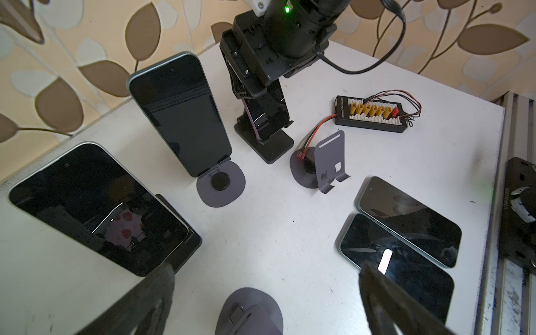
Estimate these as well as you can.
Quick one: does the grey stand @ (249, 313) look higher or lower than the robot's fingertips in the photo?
Lower
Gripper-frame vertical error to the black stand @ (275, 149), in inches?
1.8 inches down
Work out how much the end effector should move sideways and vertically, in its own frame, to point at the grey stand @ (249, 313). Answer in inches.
0.6 inches left; 3.2 inches down
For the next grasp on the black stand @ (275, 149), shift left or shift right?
Right
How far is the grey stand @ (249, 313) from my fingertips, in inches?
Around 3.4 inches
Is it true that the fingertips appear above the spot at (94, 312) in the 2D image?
Yes
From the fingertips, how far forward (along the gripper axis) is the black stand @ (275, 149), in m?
Around 0.274 meters
